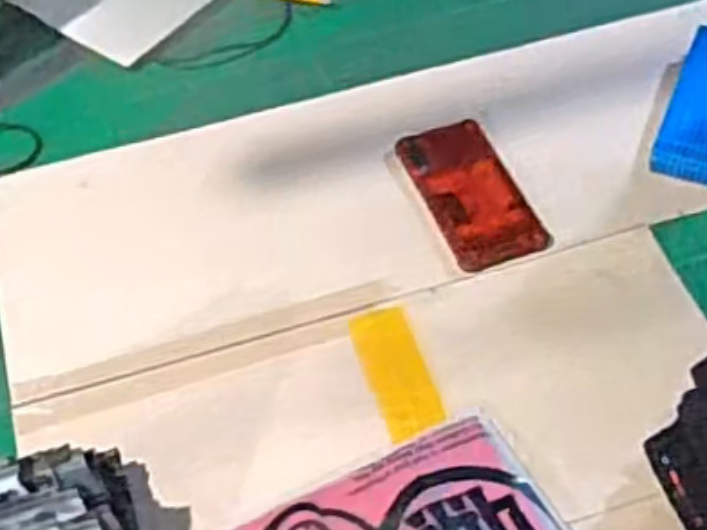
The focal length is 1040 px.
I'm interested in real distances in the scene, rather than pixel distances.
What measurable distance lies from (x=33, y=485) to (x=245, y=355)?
225 millimetres

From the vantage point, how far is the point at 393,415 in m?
0.768

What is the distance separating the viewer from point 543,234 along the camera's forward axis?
34.43 inches

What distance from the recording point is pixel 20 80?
1029 millimetres

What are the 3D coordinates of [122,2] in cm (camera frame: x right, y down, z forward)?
(-24.3, -27.3, 112.5)

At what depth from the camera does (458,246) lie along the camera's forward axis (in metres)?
0.872

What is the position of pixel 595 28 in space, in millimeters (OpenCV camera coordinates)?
(236, -228, 1030)

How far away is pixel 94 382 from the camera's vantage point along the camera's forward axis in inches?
31.97

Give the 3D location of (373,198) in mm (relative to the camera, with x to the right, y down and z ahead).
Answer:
(18, -57, 914)

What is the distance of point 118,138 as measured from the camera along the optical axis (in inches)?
39.82

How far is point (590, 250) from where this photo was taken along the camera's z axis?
868 mm

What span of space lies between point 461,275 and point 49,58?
481mm

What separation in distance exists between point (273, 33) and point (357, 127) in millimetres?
177

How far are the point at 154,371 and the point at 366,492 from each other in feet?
0.688

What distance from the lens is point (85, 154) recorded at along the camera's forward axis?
99.4cm

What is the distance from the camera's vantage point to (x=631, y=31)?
1016 millimetres
